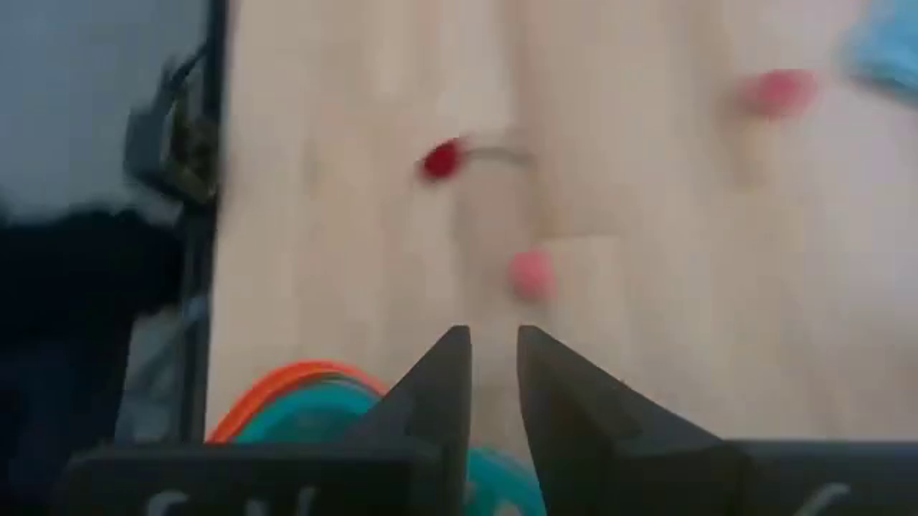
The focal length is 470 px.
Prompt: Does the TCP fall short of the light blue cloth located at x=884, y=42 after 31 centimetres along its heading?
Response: No

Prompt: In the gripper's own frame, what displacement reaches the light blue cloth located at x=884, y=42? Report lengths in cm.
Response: Right: 26.1 centimetres, up: 8.2 centimetres, forward: 22.7 centimetres

